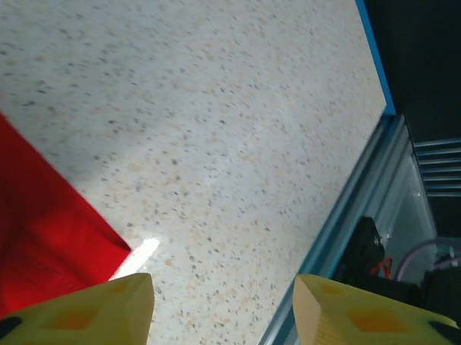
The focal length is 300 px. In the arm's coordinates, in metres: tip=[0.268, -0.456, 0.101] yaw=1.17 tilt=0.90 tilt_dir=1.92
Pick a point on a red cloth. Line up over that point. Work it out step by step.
Red cloth: at (46, 246)
Going straight down, the gripper lands at: (115, 256)
Gap right in the picture ≈ -0.033 m
Gap up in the picture ≈ 0.008 m
Picture right, in the arm's axes = (cos(yaw), sin(yaw)) = (cos(1.17), sin(1.17)) = (0.390, 0.921)
Picture up, in the arm's axes = (-sin(yaw), cos(yaw)) = (-0.921, 0.390)
Move = gap right × picture right + gap up × picture up = -0.033 × (0.390, 0.921) + 0.008 × (-0.921, 0.390) = (-0.020, -0.027) m
Goal = tip + move = (0.268, -0.456) + (-0.020, -0.027) = (0.248, -0.483) m
Distance to move = √((-0.020)² + (-0.027)²) = 0.034 m
Lined up to begin with (within 0.02 m)? 0.034 ≥ 0.02, so no
